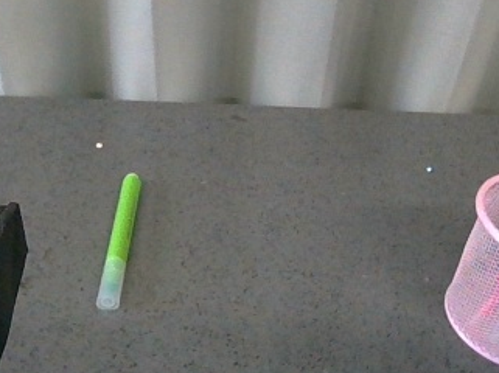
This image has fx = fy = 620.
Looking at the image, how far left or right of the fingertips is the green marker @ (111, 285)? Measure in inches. Left 3.2 in.
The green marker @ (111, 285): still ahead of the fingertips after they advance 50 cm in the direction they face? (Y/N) N.
